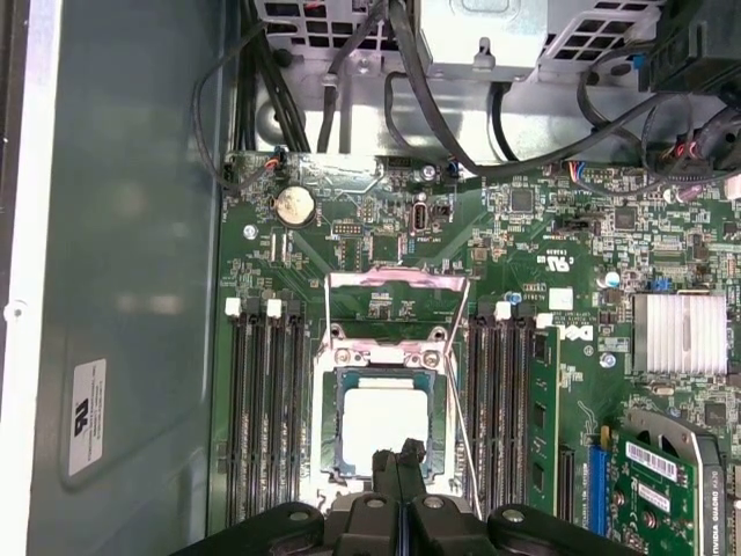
Can you see whether the computer case near (140,232) or the cpu near (382,423) is farther from the camera?
A) the computer case
B) the cpu
-> B) the cpu
Jaw opening for the heatsink near (680,331)?
A) 5.3 in
B) 3.2 in
C) 1.1 in
D) 1.9 in
-> D) 1.9 in
Depth to the motherboard near (382,248), please.
A) 9.8 in
B) 20.6 in
-> A) 9.8 in
Not the pixel distance, the real one: how far is the cpu near (382,423) from the heatsink near (680,331)?
A) 4.2 in
B) 6.6 in
-> B) 6.6 in
